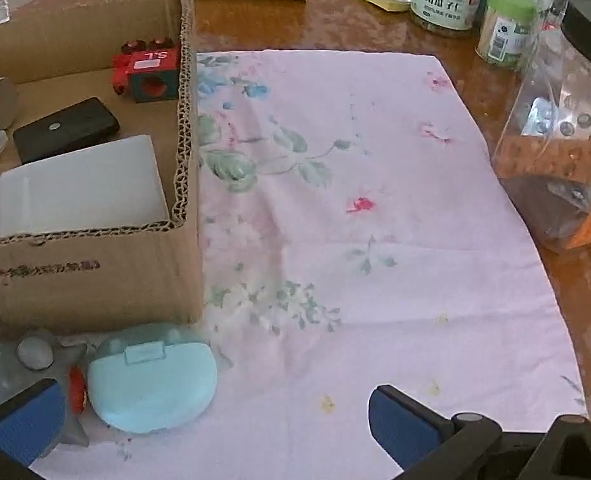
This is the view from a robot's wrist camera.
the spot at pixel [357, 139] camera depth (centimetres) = 32.5
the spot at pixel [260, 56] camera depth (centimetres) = 38.7
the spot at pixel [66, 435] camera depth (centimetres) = 17.6
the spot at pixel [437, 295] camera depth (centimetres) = 25.1
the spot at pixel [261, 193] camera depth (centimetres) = 28.6
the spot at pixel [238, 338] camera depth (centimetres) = 22.6
